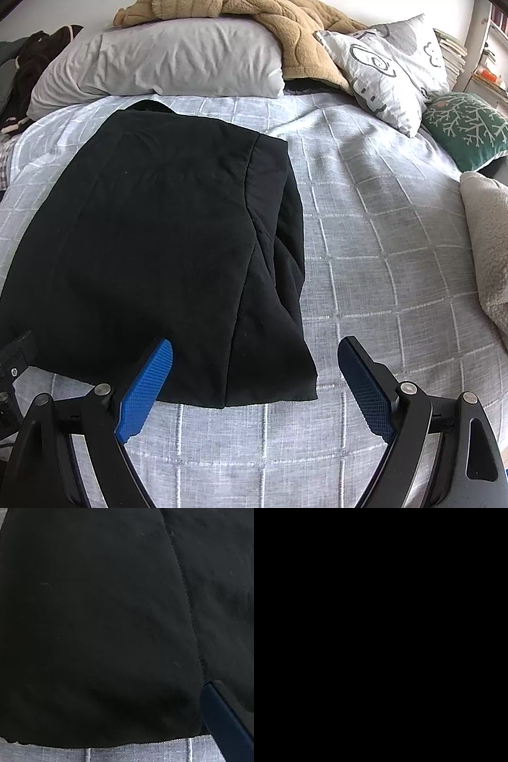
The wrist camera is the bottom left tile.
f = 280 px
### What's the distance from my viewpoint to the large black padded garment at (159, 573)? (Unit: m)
About 0.156 meters.

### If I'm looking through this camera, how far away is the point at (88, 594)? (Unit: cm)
About 14.5 centimeters.

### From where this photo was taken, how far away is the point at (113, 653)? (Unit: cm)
About 13.8 centimeters.

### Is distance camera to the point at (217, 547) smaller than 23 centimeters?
Yes.

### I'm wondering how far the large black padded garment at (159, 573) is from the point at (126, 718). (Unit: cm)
About 8.2 centimeters.

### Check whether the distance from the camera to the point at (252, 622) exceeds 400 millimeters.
No.

